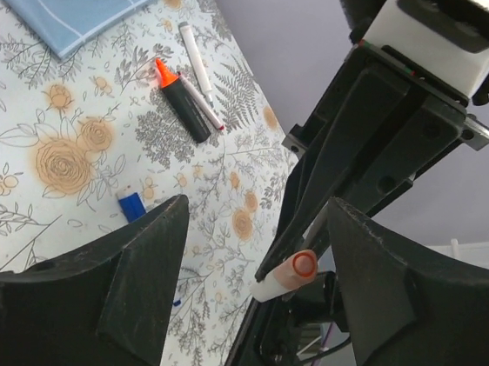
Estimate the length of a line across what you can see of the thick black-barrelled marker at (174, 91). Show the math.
Physical size ≈ 9.9 cm
Edges: (155, 60), (205, 140)
Apparent size = √((205 − 155)² + (140 − 60)²) = 94 px
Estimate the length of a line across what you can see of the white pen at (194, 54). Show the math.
Physical size ≈ 10.9 cm
Edges: (183, 23), (212, 106)
Apparent size = √((212 − 183)² + (106 − 23)²) = 88 px
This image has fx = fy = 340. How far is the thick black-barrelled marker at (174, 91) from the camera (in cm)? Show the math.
Distance = focal length × physical size ÷ apparent size = 340 × 9.9 ÷ 94 = 35.8 cm
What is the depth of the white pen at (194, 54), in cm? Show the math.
Distance = focal length × physical size ÷ apparent size = 340 × 10.9 ÷ 88 = 42.1 cm
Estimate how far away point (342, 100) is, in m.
0.177
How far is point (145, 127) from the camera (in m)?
0.330
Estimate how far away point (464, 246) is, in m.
0.361
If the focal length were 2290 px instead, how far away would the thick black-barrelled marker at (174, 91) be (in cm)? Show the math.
Distance = focal length × physical size ÷ apparent size = 2290 × 9.9 ÷ 94 = 241.2 cm
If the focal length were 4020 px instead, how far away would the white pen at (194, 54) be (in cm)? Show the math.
Distance = focal length × physical size ÷ apparent size = 4020 × 10.9 ÷ 88 = 497.9 cm
